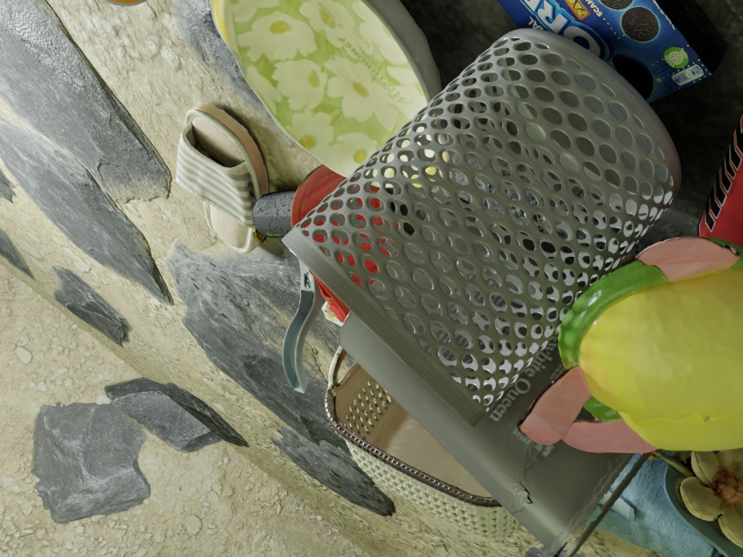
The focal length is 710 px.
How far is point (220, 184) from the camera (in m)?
0.832
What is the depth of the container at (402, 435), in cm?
74.1
